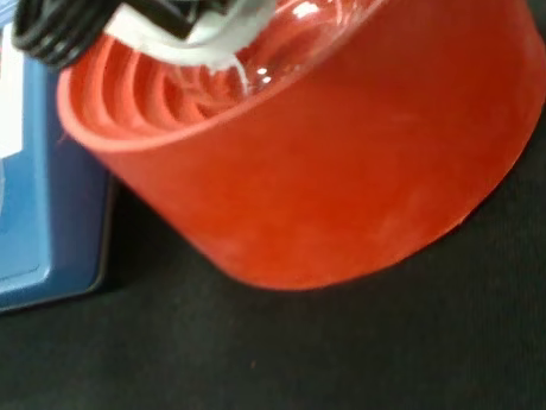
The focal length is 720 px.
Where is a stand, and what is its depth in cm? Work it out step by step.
Location: (356, 177)
Edges: (137, 192), (543, 40)
Size in pixels = sqrt((543 - 137)^2 + (192 - 40)^2) = 434 px
True size ≈ 8.0 cm
Distance = focal length * true size / size in pixels = 720 * 8.0 / 434 = 13.3 cm
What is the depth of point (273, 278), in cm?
15.1
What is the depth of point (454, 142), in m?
0.123
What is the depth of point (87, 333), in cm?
18.4
